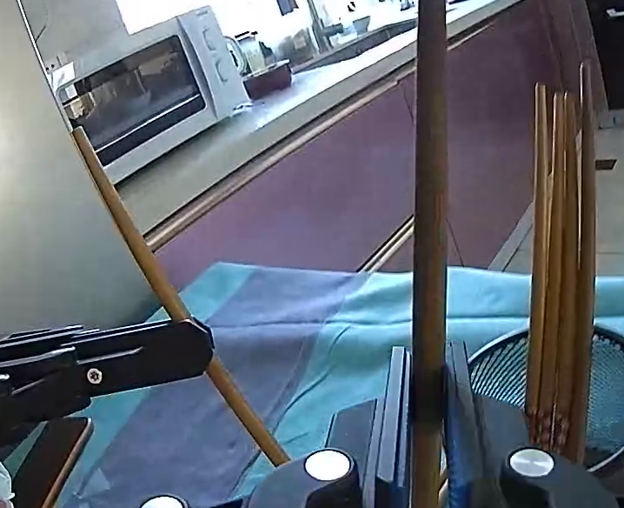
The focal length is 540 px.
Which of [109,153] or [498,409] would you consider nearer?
[498,409]

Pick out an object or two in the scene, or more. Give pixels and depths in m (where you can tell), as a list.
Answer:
- darker brown chopstick (432,117)
- phone (58,461): 0.436 m
- mesh holder (623,387)

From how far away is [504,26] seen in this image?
159.6cm

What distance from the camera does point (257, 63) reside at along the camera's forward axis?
62.97 inches

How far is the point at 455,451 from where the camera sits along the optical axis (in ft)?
0.268

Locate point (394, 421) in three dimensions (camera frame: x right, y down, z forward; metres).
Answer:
(0.014, 0.030, 0.091)

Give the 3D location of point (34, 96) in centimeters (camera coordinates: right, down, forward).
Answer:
(-35.0, -18.2, 57.2)

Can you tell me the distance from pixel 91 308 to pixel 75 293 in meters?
0.030

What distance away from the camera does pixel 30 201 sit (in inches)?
22.77

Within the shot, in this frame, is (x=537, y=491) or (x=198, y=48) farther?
(x=198, y=48)

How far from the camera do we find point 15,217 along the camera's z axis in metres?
0.565

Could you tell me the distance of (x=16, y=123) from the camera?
0.558 m

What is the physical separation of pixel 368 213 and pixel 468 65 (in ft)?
2.046

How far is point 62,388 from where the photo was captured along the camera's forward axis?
146 millimetres

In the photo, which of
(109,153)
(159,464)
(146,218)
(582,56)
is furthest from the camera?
(582,56)

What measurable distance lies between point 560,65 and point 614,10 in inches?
14.27

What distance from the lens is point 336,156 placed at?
3.461ft

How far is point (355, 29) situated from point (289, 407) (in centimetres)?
166.5
